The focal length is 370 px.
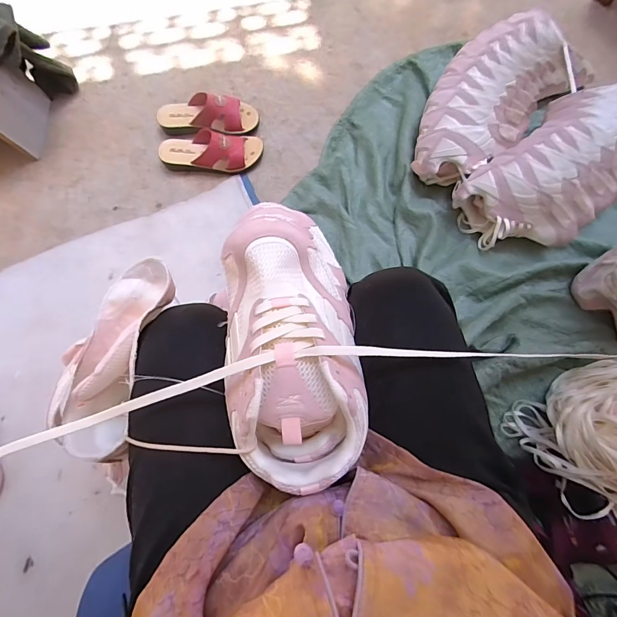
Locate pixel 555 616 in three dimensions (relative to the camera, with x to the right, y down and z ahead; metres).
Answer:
(0.147, 0.183, 0.220)

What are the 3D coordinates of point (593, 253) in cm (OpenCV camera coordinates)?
(62.4, -11.9, 82.4)

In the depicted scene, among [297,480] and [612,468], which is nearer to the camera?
[297,480]

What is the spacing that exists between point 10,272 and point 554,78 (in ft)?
4.214

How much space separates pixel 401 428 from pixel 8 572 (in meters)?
0.819

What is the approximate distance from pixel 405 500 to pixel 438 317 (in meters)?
0.175

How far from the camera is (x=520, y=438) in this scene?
72.8 cm

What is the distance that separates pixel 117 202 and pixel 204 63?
0.437 meters

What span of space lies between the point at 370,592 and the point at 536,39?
1049mm

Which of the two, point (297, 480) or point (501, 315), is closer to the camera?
point (297, 480)

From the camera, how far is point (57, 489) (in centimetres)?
70.2

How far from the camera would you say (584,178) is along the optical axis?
78.0 cm

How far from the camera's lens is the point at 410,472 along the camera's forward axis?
0.325 m

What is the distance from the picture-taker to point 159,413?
13.18 inches

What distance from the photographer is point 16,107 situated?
837mm

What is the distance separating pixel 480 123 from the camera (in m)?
0.777

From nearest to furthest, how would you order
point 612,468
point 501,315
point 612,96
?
point 612,468 < point 501,315 < point 612,96

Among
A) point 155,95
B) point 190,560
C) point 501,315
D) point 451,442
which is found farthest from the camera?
point 155,95

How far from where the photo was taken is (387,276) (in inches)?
15.37

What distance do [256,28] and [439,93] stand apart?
1.755 feet

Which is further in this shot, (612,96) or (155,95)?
(155,95)

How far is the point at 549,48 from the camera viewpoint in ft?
2.680

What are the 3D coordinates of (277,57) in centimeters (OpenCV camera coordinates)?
(-8.0, -64.7, 98.0)
